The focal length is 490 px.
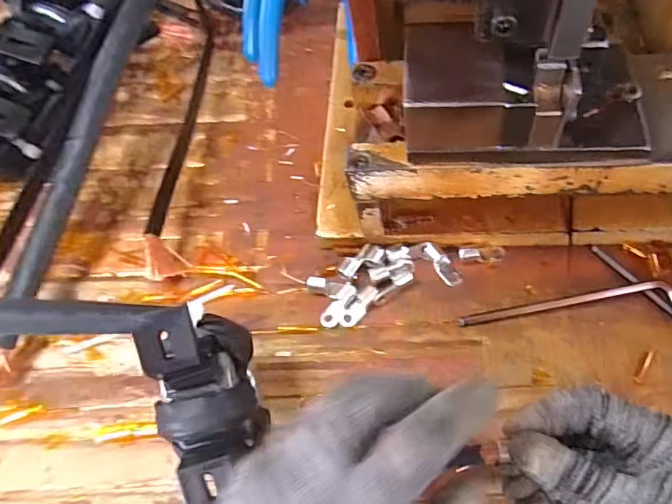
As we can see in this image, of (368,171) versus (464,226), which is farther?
(464,226)

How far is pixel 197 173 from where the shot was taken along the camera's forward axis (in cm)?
41.0

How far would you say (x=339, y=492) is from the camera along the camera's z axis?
148 mm

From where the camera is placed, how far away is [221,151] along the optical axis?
1.372 ft

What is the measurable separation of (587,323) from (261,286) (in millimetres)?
220

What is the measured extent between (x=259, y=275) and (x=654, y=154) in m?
0.260

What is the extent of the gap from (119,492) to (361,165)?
233 mm

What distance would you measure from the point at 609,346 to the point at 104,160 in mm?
400

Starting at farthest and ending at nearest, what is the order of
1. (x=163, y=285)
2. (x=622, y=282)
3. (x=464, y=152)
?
(x=163, y=285) > (x=622, y=282) > (x=464, y=152)

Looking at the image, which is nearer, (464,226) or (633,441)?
(633,441)

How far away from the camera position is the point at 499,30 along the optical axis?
0.186m

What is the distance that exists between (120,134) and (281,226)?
164 mm

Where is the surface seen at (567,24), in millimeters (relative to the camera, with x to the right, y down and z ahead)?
(94, -91, 192)

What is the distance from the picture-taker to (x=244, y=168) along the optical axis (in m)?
0.406

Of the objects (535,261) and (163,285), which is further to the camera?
(163,285)

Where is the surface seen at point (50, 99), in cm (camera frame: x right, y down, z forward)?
(-19.7, -10.6, 40.9)

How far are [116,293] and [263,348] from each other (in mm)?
115

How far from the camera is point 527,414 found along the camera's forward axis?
215mm

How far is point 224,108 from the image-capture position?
44.3 cm

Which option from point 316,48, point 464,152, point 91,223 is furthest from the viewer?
point 316,48

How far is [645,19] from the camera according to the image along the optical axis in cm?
38.2

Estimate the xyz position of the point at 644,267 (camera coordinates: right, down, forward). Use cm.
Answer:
(20.7, 1.0, 29.4)

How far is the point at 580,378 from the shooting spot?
27.3 cm
